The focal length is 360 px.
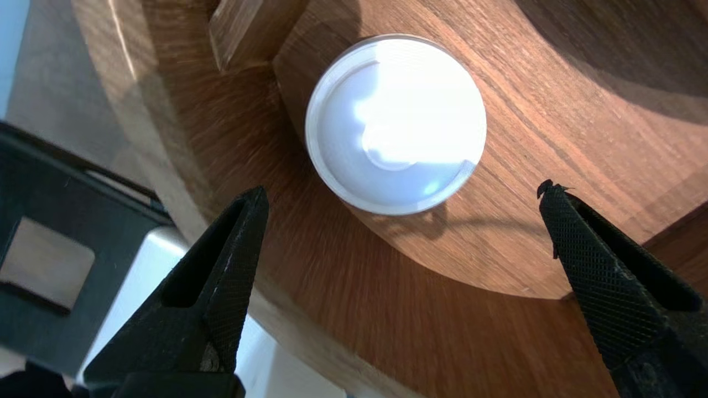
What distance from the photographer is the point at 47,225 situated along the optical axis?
241 millimetres

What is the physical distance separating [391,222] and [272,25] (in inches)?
5.23

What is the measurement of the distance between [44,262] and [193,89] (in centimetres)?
22.2

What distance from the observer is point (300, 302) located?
0.139 metres

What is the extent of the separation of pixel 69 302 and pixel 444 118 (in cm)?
28.6

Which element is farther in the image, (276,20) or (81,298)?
(81,298)

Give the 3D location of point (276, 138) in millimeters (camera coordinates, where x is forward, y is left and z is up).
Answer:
(186, 42, 32)

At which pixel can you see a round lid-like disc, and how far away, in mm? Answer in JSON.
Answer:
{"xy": [395, 125], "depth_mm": 150}

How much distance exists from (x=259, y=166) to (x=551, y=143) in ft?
0.530

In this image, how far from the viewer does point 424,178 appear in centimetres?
15.7

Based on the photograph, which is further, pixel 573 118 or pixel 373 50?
pixel 573 118

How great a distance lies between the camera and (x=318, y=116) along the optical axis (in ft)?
0.498

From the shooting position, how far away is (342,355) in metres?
0.140

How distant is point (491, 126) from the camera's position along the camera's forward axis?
0.201 metres

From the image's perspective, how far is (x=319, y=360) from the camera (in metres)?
0.140

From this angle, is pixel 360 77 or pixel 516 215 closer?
pixel 360 77

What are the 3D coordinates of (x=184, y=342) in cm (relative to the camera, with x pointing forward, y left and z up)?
(6.5, 3.2, -2.6)

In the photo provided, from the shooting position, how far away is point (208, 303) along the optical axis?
73mm
